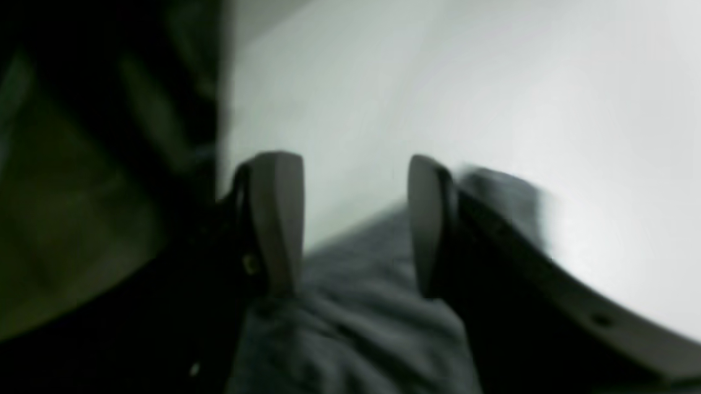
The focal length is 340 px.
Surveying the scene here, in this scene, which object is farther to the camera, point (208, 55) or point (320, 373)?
point (208, 55)

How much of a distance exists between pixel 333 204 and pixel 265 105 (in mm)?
88

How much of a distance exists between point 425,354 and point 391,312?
1.04 inches

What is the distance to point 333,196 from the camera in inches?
8.16

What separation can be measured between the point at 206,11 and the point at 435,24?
0.582 ft

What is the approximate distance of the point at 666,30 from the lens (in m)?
0.239

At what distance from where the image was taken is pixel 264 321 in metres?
0.179

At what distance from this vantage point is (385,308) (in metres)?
0.180

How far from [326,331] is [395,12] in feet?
0.758

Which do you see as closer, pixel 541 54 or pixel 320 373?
pixel 320 373

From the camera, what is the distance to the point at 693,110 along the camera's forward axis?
215mm

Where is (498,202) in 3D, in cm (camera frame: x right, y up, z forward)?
(8.8, -0.3, 20.0)

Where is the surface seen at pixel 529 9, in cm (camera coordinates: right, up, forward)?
(13.4, 14.0, 25.4)

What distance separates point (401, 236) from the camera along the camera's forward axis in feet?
0.639

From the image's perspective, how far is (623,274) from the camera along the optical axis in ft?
0.602

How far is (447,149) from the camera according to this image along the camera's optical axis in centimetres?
21.5

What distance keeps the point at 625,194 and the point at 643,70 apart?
97mm

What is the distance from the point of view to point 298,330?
178mm

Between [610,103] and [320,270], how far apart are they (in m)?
0.217

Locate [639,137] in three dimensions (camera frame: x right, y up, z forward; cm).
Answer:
(18.2, 3.7, 21.0)

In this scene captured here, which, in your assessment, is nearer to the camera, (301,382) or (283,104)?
(301,382)
